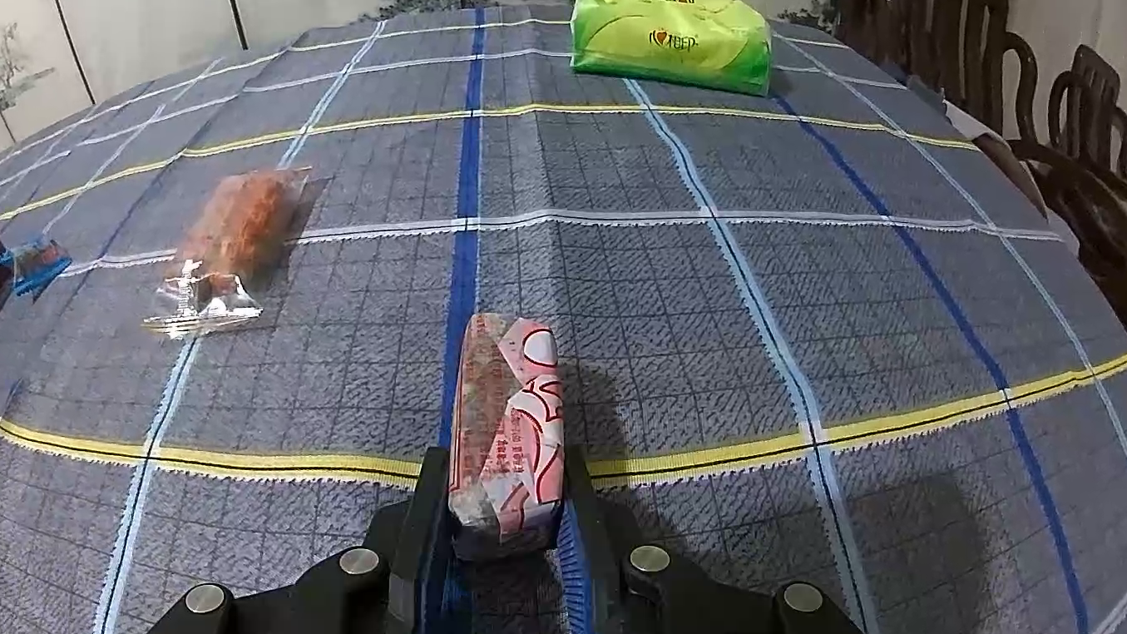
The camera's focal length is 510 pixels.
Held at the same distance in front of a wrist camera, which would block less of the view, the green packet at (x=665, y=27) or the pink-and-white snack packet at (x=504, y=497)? the pink-and-white snack packet
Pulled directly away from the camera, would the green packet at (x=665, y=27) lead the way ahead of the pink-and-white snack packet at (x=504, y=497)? yes
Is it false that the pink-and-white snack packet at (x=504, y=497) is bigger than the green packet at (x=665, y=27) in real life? yes
